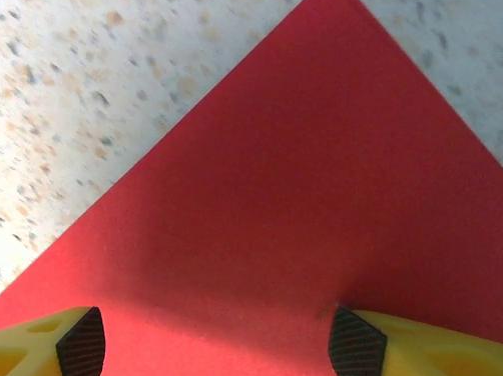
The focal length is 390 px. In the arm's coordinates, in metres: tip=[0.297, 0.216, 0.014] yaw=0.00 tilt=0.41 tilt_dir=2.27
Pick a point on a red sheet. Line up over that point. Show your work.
Red sheet: pixel (322, 182)
Spot straight below the gripper: (228, 314)
Error right in the image: about 0.022 m
Error up in the image: about 0.034 m
Image right, in the arm's axes = (cos(yaw), sin(yaw)) = (cos(0.00), sin(0.00)) = (1.000, 0.000)
Image up, in the arm's axes = (-sin(yaw), cos(yaw)) = (0.000, 1.000)
Move = error right * image right + error up * image up = 0.022 * (1.000, 0.000) + 0.034 * (0.000, 1.000) = (0.022, 0.034) m
New position = tip + move = (0.297, 0.216) + (0.022, 0.034) = (0.319, 0.250) m
Length of the move = sqrt(0.022^2 + 0.034^2) = 0.040 m
Already lined up (within 0.02 m)? 0.040 >= 0.02, so no
